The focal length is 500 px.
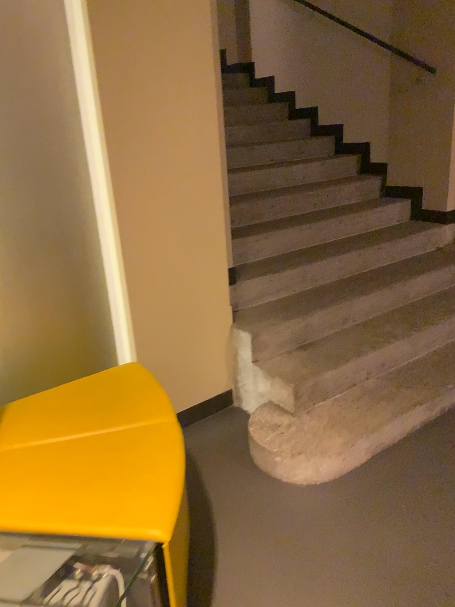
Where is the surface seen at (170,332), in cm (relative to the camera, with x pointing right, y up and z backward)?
(-26, -17, -237)

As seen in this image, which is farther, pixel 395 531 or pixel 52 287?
pixel 52 287

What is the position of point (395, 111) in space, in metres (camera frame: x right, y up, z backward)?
(1.29, 1.41, -3.84)

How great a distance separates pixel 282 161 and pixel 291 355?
6.64 feet

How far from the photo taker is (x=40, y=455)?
60.3 inches

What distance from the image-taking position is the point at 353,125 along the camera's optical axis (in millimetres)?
4273

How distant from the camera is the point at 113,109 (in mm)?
1959

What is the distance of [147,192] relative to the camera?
7.00 ft

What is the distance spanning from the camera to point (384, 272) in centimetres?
326

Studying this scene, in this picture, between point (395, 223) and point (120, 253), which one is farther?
point (395, 223)

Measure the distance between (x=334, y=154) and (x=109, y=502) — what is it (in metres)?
3.63

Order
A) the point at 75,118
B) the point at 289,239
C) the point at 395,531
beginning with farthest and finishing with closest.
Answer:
the point at 289,239
the point at 75,118
the point at 395,531

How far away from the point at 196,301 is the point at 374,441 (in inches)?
40.0

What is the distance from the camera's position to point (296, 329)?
2617 mm

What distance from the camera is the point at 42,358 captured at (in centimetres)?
216

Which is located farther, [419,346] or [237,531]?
[419,346]

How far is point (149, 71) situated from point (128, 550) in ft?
5.61

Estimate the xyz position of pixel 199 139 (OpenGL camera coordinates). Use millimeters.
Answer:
(-121, 693, -2227)

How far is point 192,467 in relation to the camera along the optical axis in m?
2.22

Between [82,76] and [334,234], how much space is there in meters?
1.99

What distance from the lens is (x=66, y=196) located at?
2.07m

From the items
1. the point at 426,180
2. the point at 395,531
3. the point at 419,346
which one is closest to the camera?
the point at 395,531

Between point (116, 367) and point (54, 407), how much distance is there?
0.36 m
